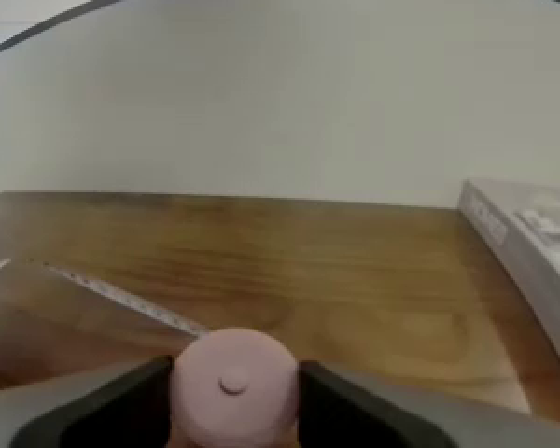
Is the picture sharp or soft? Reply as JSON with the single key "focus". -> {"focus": "soft"}
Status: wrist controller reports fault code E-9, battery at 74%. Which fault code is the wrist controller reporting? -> The wrist controller is reporting fault code E-9.
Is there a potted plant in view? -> No, there isn't.
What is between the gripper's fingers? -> A round pink tape measure
Give me the range from the camera to the pink tape measure case @ x=232, y=394. (Unit: centimetres) Answer in a sentence. -> That's 9.5 centimeters.
Is it pixel x=295, y=385 or pixel x=116, y=111 that's farther from the camera? Tell me briefly. -> Looks like pixel x=116, y=111.
What's the distance to pixel x=19, y=131 from the camera position (centimetres)? Tell me briefly. -> Somewhere near 34.3 centimeters.
